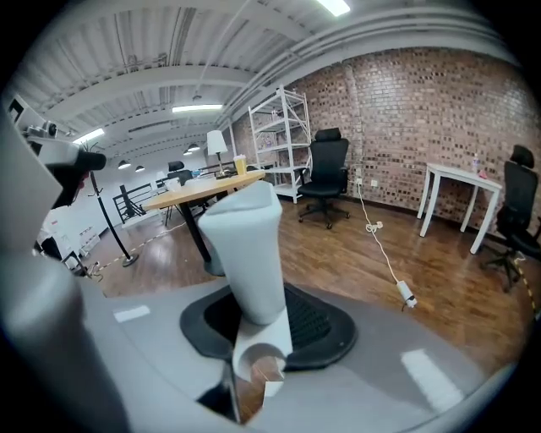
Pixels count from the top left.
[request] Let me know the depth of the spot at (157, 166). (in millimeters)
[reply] 3848
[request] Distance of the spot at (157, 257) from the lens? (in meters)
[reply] 1.268
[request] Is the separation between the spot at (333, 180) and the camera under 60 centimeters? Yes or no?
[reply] No
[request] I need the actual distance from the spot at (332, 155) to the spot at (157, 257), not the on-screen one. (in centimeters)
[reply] 257.2
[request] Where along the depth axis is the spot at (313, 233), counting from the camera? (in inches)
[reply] 53.2
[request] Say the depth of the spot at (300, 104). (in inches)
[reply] 75.8
